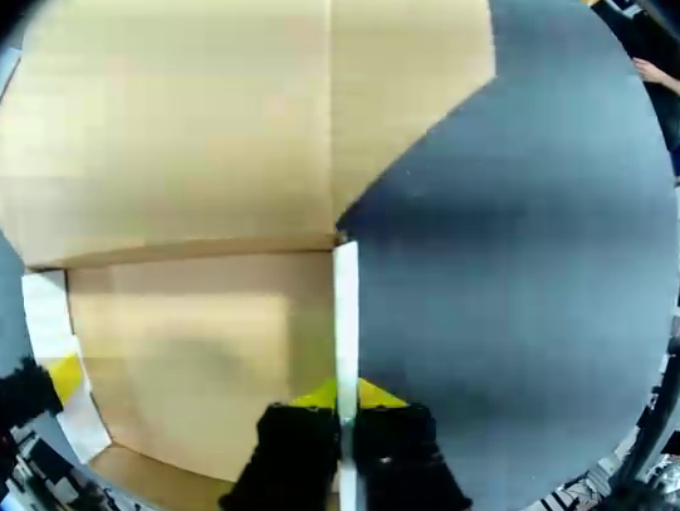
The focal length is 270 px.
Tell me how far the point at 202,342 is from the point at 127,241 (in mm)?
65

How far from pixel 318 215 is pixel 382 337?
58 mm

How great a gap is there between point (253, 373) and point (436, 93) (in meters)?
0.159

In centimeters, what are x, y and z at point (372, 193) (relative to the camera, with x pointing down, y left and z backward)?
(-2.6, -1.3, -10.6)

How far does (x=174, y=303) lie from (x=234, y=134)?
0.267 ft

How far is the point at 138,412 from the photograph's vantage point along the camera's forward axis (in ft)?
0.349

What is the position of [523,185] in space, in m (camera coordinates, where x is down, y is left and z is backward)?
(-0.038, -0.094, -0.108)

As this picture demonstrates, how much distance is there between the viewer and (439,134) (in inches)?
4.21

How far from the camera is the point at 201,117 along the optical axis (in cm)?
9.8

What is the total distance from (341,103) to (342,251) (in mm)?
77

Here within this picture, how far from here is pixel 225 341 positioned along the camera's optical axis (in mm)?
105

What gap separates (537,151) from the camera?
10.8cm

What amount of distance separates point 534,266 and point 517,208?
0.032 metres

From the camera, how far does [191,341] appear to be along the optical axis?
10.5 cm

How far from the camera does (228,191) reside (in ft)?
0.328

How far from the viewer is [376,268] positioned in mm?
108

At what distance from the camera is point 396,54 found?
0.106 meters

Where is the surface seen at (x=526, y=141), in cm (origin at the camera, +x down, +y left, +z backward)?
(-6.5, -10.0, -10.8)
